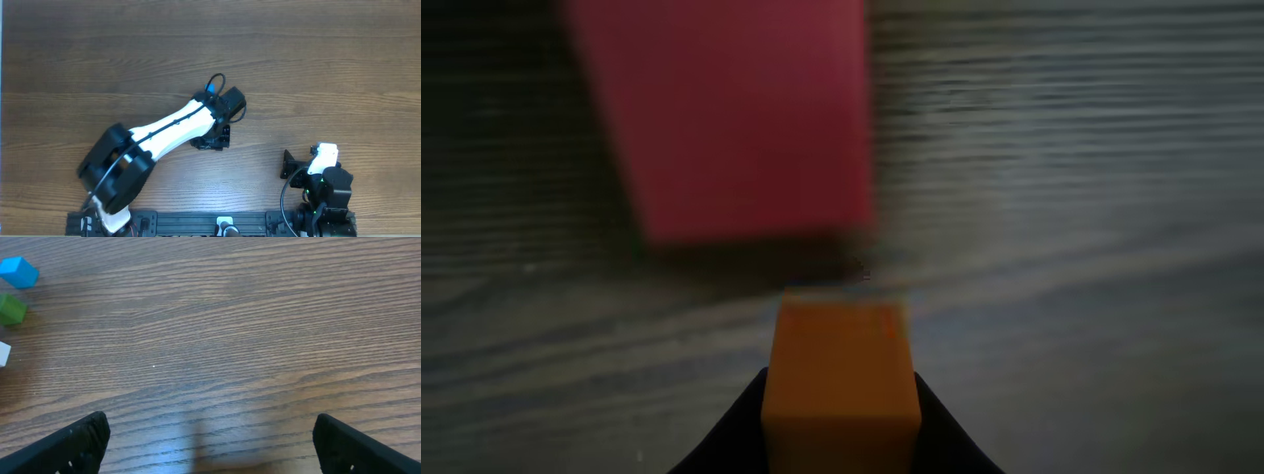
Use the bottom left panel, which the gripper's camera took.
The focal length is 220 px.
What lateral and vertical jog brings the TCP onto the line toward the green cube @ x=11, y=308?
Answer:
0.237 meters to the left and 0.006 meters up.
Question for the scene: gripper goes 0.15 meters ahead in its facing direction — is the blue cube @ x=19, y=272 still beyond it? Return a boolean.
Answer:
True
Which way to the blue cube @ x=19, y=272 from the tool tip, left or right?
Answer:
Left.
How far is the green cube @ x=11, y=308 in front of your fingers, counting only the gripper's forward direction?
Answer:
0.171 meters.
